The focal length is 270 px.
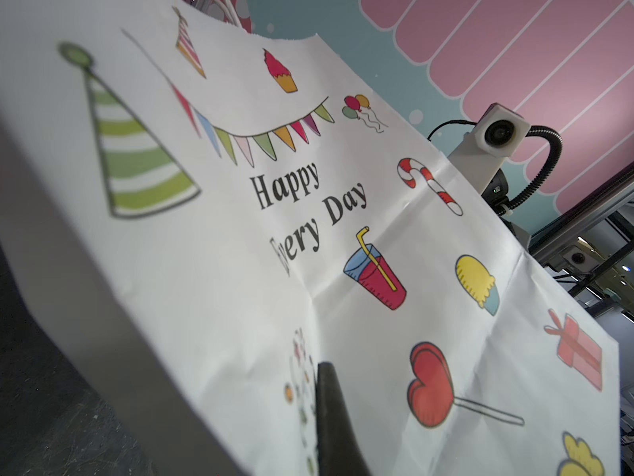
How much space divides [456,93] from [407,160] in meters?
0.521

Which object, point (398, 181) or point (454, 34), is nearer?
point (398, 181)

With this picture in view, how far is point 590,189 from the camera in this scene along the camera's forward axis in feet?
2.028

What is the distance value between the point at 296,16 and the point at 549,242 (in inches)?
30.76

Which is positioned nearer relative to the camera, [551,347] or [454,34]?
[551,347]

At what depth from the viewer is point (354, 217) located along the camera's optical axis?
16.9 cm

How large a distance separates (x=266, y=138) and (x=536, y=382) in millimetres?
187

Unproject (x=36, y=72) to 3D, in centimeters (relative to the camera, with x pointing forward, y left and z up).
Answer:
(4.7, 5.2, 2.9)

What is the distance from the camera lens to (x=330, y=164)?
0.178 m

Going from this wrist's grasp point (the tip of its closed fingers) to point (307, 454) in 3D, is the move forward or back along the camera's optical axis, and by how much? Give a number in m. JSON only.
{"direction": "back", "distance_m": 0.032}

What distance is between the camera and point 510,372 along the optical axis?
0.471 feet

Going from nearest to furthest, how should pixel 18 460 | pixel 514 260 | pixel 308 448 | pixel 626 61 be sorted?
pixel 308 448, pixel 514 260, pixel 18 460, pixel 626 61

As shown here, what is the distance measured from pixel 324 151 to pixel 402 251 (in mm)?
80

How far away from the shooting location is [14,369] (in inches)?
12.96

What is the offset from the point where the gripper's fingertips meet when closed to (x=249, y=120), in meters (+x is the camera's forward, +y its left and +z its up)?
(0.042, 0.034, 0.106)

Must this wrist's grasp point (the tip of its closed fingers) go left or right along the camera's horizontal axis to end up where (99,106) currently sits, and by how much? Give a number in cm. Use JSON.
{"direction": "left", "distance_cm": 4.2}

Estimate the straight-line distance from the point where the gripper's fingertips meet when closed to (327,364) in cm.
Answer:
1.5

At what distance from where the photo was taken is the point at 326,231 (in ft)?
0.502

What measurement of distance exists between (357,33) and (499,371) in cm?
68.2

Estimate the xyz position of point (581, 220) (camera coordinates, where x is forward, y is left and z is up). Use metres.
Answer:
(0.618, -0.601, 0.038)

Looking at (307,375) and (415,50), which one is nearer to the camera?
(307,375)

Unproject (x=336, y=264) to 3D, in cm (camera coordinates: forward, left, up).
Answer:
(14.9, -1.1, -1.4)

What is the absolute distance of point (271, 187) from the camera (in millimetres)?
131

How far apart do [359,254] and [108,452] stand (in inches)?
16.59

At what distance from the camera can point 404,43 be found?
1.930 ft

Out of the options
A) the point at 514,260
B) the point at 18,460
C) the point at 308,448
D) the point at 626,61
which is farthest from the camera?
the point at 626,61

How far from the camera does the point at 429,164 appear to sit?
221mm
